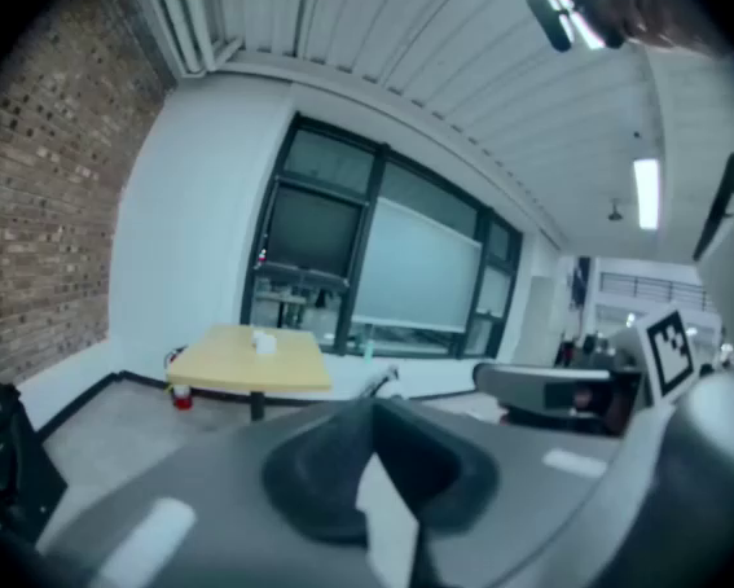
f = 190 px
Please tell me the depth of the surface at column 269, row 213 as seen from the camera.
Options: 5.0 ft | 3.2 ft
5.0 ft
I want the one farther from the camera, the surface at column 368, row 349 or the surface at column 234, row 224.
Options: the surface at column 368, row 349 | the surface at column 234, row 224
the surface at column 368, row 349
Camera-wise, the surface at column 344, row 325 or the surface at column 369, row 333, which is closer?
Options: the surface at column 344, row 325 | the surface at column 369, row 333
the surface at column 344, row 325
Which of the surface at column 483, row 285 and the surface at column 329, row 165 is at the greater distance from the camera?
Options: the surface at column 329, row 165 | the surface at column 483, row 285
the surface at column 483, row 285
